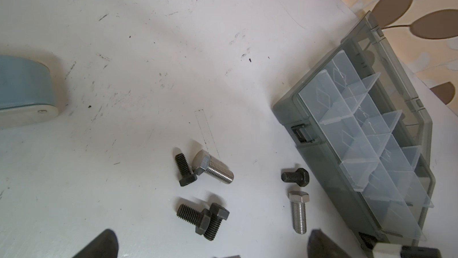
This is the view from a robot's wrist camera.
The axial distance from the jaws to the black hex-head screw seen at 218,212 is 8.7 centimetres.
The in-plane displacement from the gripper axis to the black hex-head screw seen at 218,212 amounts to 0.7 centimetres to the right and 7.8 centimetres down.
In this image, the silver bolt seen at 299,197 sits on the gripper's right.
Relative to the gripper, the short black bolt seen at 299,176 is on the right.
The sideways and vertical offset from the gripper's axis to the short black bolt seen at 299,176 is 12.1 centimetres to the right and 8.4 centimetres down.
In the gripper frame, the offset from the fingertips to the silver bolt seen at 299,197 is 11.7 centimetres to the right, 10.1 centimetres down and 13.1 centimetres forward.
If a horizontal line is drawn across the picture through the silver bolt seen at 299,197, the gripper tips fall below it.
